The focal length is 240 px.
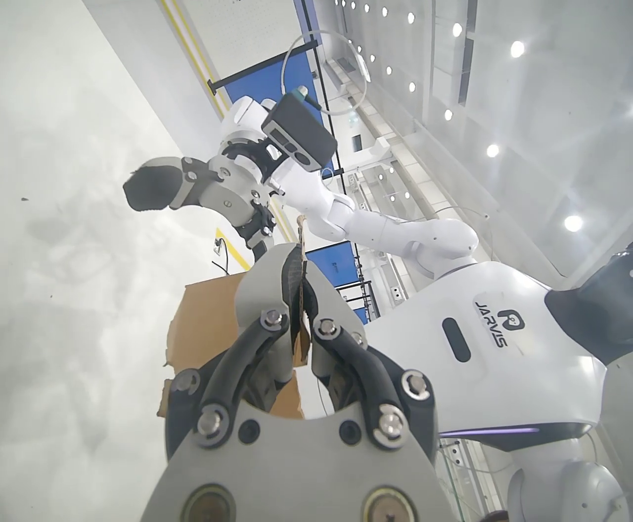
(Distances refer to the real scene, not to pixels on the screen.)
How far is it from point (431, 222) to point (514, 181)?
4432 mm

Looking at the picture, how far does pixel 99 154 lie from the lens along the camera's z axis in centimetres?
33.0

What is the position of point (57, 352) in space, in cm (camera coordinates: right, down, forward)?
(-25.2, 9.0, 22.5)

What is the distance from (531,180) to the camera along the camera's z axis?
10.614 ft

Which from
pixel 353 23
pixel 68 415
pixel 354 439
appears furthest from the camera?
pixel 353 23

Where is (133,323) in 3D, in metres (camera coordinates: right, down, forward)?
(-0.239, 0.082, 0.326)

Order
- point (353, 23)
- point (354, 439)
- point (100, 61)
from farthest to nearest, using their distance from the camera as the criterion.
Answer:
point (353, 23) → point (100, 61) → point (354, 439)

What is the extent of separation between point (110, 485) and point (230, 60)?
3.170 meters

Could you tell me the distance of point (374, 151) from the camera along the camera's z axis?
5.967 meters

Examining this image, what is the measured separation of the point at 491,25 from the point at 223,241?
454.2 centimetres

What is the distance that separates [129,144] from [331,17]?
737.9cm

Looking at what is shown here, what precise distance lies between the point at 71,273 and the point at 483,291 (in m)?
0.568

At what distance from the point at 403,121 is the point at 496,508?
8.073 metres

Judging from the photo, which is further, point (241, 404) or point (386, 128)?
point (386, 128)

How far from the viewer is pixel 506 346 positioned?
309mm

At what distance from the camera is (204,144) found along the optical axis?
2076 millimetres

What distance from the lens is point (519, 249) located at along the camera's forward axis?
3816mm

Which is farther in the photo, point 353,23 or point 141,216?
point 353,23

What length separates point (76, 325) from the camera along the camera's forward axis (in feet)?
0.824

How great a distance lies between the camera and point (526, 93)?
2.820 metres

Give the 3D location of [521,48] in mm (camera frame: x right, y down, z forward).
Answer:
(2789, -2765, 2623)

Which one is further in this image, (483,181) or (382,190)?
(382,190)

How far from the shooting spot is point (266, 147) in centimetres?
28.5
